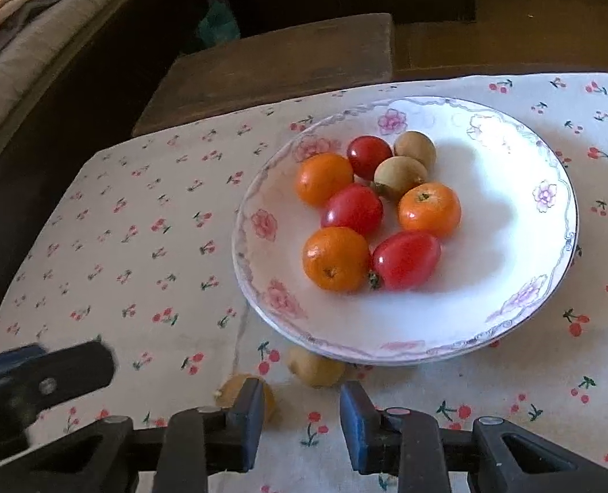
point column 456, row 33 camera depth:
81 centimeters.
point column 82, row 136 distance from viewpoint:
49 centimeters.
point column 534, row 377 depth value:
17 centimeters.
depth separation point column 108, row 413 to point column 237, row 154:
12 centimeters.
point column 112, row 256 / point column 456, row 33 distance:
84 centimeters.
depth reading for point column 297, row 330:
19 centimeters.
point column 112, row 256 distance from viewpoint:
32 centimeters.
